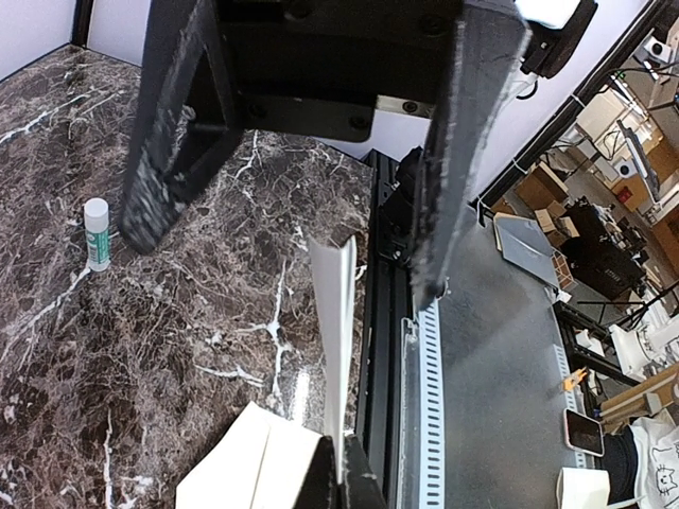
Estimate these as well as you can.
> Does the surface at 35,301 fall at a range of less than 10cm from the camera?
No
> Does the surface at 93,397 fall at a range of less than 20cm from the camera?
No
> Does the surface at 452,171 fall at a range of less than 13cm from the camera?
Yes
